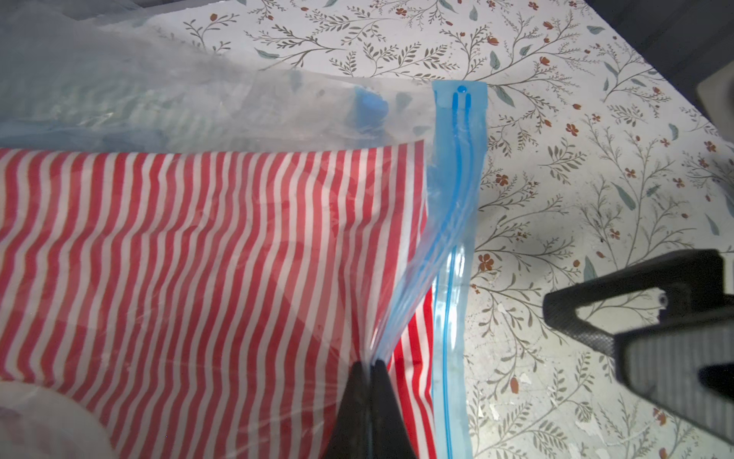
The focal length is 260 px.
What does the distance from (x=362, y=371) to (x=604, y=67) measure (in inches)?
19.66

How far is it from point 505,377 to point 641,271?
127 mm

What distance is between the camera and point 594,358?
221 mm

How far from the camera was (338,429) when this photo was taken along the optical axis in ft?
0.212

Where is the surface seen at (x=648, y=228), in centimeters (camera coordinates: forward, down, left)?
(27.5, 0.0, -30.4)

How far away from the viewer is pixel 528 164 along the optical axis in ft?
0.925

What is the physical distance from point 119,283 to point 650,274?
0.283 metres

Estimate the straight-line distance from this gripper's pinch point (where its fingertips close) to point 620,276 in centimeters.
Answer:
13.1

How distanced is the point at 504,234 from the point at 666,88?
0.363 m

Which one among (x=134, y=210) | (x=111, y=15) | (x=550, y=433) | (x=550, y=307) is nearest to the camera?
(x=550, y=307)

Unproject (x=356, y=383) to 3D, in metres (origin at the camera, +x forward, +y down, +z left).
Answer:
(0.081, 0.046, 0.003)

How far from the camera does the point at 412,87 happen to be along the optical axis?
29.5 cm

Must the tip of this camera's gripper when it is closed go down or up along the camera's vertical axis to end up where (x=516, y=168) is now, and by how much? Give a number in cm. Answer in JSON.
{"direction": "up", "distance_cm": 11.1}

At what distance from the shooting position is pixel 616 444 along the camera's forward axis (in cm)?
20.1

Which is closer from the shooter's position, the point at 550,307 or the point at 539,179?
the point at 550,307

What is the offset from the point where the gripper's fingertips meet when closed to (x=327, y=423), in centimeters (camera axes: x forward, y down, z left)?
(6.6, 6.4, 2.5)

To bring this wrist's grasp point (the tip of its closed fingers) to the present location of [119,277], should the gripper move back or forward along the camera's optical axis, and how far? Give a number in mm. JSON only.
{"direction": "forward", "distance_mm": 56}

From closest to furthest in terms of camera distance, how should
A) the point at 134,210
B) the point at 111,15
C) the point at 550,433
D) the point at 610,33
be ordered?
the point at 134,210, the point at 550,433, the point at 111,15, the point at 610,33

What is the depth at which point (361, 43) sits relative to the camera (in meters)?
0.307

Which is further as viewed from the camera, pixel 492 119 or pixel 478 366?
pixel 492 119

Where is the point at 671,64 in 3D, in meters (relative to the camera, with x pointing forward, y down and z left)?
(0.379, -0.228, -0.451)

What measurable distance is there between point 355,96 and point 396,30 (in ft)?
0.394

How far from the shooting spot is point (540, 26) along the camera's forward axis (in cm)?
36.8

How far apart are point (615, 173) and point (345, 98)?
1.042 feet

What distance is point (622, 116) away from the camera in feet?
1.078

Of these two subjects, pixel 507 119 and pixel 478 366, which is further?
pixel 507 119

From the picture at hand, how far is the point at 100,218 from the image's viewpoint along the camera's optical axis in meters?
0.154
